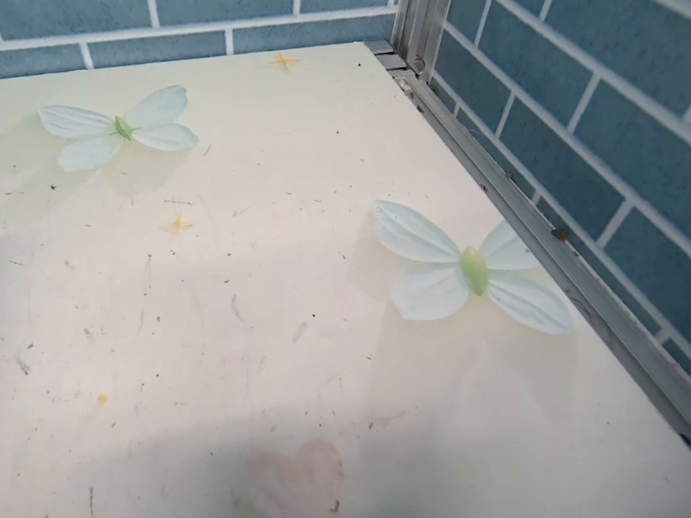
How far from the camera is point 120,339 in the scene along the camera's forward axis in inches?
7.19

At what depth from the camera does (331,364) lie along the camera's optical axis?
0.638 feet

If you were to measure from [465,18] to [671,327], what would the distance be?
269 millimetres

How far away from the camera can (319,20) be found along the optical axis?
41.1cm

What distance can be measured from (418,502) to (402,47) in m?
0.39

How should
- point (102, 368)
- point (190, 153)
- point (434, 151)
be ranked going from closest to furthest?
1. point (102, 368)
2. point (190, 153)
3. point (434, 151)

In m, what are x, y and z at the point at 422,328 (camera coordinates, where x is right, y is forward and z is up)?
(0.036, 0.218, -0.033)

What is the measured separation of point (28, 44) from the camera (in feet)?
1.09

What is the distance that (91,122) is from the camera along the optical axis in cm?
29.9

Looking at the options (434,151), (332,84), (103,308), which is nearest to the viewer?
(103,308)

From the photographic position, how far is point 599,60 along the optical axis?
305 millimetres

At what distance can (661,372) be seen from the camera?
0.797 feet

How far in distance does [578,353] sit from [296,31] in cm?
33.4

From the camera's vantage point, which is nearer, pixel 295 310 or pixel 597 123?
pixel 295 310

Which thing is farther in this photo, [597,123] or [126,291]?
[597,123]

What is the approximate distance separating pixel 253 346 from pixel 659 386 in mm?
198

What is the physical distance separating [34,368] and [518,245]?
262 millimetres

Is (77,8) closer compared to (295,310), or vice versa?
(295,310)

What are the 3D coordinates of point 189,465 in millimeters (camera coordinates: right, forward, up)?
(-60, 153, -74)

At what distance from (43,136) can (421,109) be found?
28.8cm

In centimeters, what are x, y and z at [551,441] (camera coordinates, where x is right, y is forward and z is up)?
(8.3, 19.0, -7.1)

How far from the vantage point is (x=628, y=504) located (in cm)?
17.9

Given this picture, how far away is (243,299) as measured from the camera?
21.0 cm
